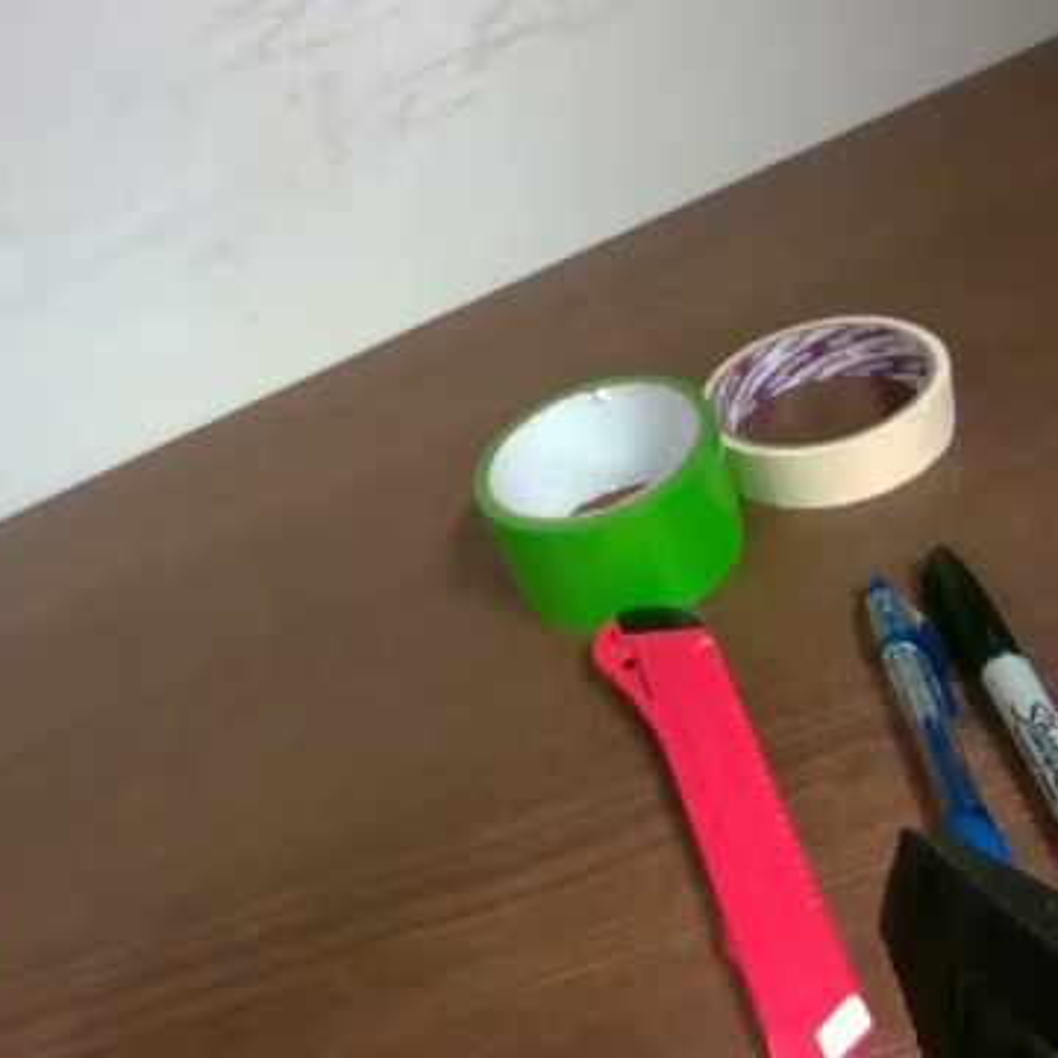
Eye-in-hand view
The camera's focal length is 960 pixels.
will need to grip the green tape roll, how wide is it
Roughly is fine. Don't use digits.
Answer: eighty-two millimetres
